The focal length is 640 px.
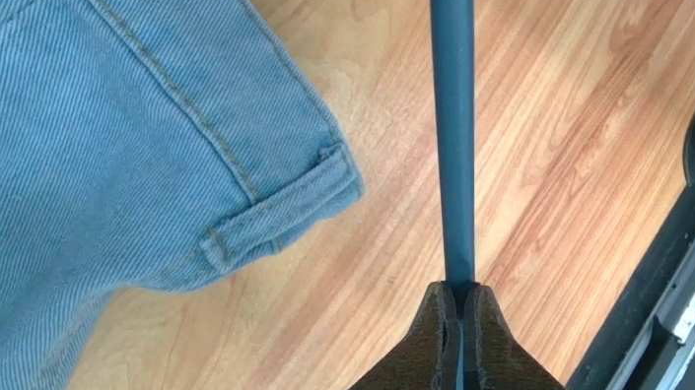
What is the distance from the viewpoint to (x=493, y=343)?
0.331 ft

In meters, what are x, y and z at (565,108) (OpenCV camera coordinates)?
(0.097, -0.039, 0.275)

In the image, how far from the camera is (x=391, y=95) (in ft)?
0.842

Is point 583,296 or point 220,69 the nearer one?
point 220,69

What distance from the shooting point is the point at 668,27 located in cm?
28.4

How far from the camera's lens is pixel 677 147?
292 mm

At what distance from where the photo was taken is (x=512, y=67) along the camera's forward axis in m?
0.268

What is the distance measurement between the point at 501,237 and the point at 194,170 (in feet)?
0.447

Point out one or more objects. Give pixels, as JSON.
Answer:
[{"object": "shaft", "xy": [453, 113]}]

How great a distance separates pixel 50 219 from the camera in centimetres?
20.9

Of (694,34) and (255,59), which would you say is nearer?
(255,59)

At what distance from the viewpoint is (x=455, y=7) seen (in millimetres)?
114

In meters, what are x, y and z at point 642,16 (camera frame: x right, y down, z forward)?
(0.136, -0.083, 0.280)

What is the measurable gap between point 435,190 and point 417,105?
0.035 meters

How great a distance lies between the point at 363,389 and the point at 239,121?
0.131 metres

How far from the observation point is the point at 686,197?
299mm

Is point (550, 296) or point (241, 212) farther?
point (550, 296)

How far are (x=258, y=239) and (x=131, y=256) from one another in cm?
3.5
